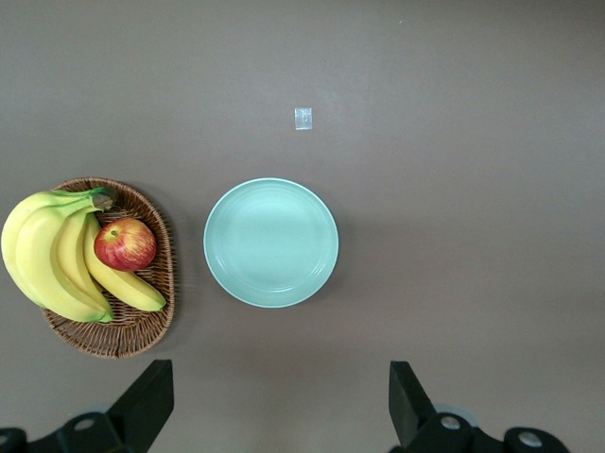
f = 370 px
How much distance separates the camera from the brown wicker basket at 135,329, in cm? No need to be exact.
58 centimeters
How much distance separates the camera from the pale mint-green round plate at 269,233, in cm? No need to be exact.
56 centimeters
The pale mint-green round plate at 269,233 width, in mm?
198 millimeters
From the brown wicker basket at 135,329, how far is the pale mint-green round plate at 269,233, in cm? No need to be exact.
26 centimeters
